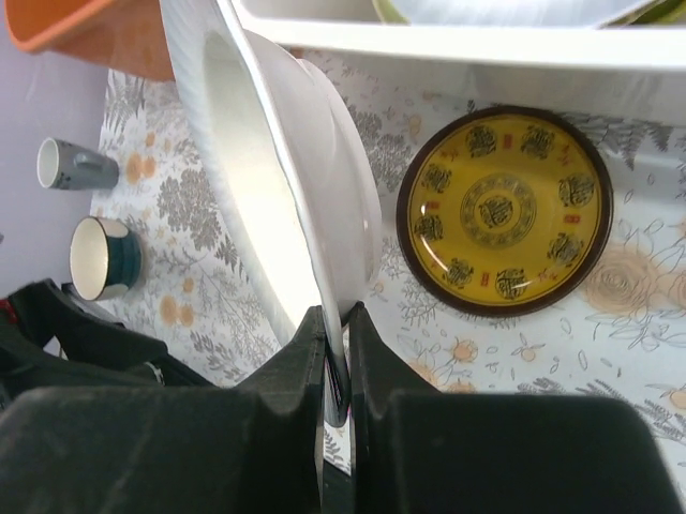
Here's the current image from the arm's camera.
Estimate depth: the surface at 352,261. That's 13.5 cm.
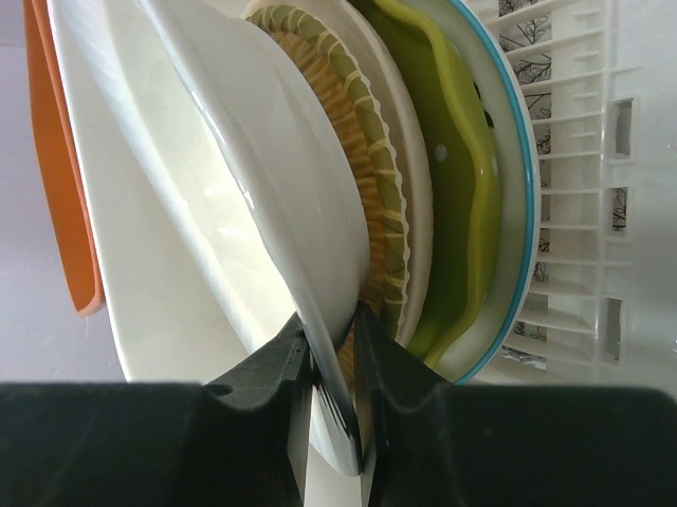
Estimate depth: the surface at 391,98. That's 14.3 cm.
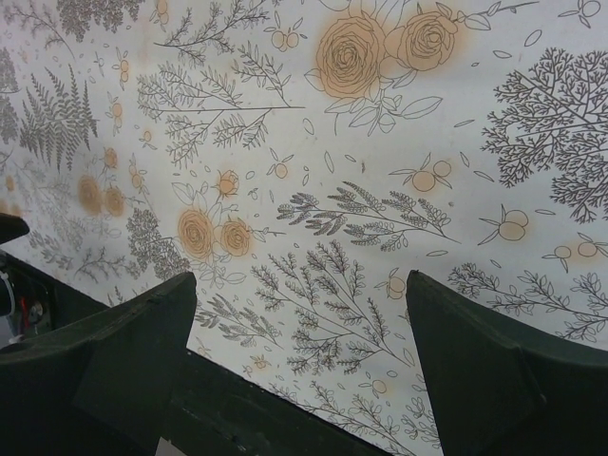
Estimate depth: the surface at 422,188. That's 19.3 cm.
